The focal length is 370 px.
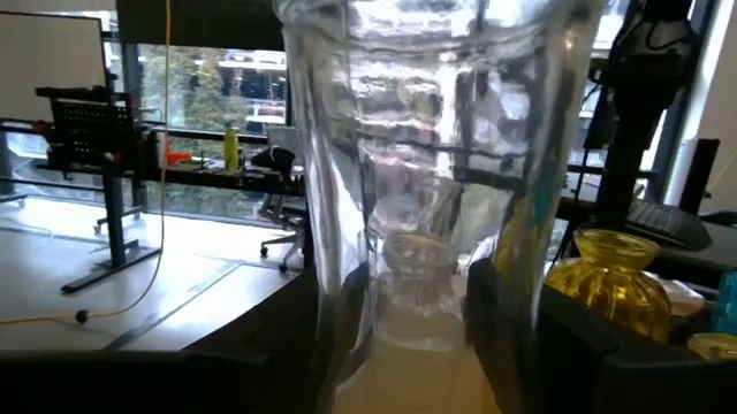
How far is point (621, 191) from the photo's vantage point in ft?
1.838

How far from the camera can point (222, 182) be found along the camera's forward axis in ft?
6.372

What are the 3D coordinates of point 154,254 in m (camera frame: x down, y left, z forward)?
(0.322, 1.614, 2.756)

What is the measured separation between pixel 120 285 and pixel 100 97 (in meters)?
1.136

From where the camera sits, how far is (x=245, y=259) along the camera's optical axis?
2829mm

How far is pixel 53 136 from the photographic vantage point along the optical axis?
1885 mm

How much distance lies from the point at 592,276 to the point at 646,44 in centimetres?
46.0

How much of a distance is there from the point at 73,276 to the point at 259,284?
115.2 cm

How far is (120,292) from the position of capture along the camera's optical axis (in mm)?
2201

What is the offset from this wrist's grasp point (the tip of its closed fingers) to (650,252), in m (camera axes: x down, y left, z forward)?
(0.000, -0.119, 0.062)

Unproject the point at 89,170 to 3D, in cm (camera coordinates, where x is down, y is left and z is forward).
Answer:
(-21.3, 147.8, 192.9)

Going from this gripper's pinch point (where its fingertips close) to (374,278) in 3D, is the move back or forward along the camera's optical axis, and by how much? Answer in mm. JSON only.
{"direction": "back", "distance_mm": 46}

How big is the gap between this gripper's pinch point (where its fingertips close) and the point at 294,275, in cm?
263.3

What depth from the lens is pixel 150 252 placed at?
2760 millimetres

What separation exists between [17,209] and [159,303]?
90.15 inches

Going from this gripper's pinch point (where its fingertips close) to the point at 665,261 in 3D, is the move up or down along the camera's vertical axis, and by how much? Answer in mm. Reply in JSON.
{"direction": "down", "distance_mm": 90}

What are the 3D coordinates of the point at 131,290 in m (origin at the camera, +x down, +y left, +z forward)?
(0.480, 1.455, 2.242)

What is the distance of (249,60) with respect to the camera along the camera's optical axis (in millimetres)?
2841

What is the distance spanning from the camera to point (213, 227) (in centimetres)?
347.2

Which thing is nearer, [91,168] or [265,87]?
[91,168]

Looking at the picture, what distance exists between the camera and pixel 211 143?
9.254ft

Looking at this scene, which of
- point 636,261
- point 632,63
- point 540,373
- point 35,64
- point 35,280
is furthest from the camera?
point 35,64

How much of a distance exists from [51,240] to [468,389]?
3.665 meters

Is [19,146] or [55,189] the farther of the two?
[55,189]

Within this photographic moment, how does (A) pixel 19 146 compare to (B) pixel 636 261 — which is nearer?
(B) pixel 636 261

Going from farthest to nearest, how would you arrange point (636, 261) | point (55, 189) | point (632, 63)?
1. point (55, 189)
2. point (632, 63)
3. point (636, 261)

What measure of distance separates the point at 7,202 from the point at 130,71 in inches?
66.26
